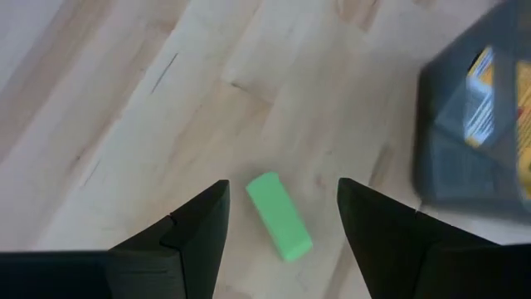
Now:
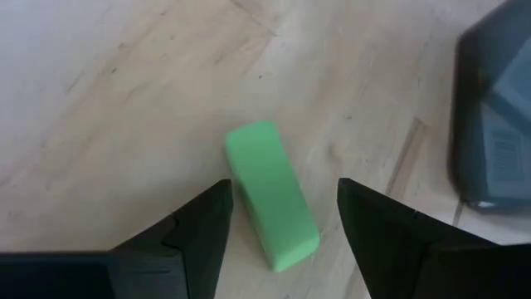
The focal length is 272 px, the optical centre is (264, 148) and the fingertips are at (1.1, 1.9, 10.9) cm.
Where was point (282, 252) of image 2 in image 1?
[288, 249]
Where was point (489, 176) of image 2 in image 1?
[439, 184]
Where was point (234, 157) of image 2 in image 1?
[254, 199]
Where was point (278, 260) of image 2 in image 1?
[287, 254]
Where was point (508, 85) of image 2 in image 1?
[449, 115]
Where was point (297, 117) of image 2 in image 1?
[293, 162]
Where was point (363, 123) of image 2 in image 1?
[341, 155]
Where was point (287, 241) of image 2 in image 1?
[290, 242]
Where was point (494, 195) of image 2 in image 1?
[443, 197]
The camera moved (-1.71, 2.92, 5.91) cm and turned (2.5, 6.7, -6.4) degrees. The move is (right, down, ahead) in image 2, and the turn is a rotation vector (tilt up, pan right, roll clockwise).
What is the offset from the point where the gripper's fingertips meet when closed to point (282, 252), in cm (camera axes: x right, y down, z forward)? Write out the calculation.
In image 1: (288, 249)
Lens distortion: small
With the camera's turn undone = (288, 249) rotated by (-2.5, -6.7, 6.4) degrees = (244, 263)
Shift in x = 244 - 282 = -38 px
Pixels from centre = 244 - 264 = -20 px
Depth = (focal length · move right - pixels from centre · move ahead) / shift = (272 · (-1.71) - (-20) · 5.91) / (-38) = (-465.12 - (-118.2)) / (-38) = -346.92 / (-38) = 9.1 cm
Right of the camera = (x - centre x) · depth / focal length = (282 - 264) · 9.1 / 272 = 0.6 cm
Down from the camera = (y - centre y) · depth / focal length = (252 - 148) · 9.1 / 272 = 3.5 cm
Offset = (right, down, depth) - fingertips = (0.6, 3.5, 9.1) - (1.1, 1.9, 10.9) = (-0.5, 1.6, -1.8) cm
Would the fingertips close on that exact spot? yes
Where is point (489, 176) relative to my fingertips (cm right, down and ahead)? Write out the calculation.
In image 1: (439, 184)
Lens distortion: small
With the camera's turn undone = (439, 184) rotated by (-2.5, -6.7, 6.4) degrees = (393, 210)
Shift in x = 393 - 489 = -96 px
Pixels from centre = 393 - 264 = 129 px
Depth = (focal length · move right - pixels from centre · move ahead) / shift = (272 · (-1.71) - 129 · 5.91) / (-96) = (-465.12 - 762.39) / (-96) = -1227.51 / (-96) = 12.8 cm
Right of the camera ≈ 10.8 cm
Down from the camera ≈ 1.4 cm
Offset = (right, down, depth) - fingertips = (10.8, 1.4, 12.8) - (1.1, 1.9, 10.9) = (9.7, -0.5, 1.9) cm
Would the fingertips close on that exact spot? no
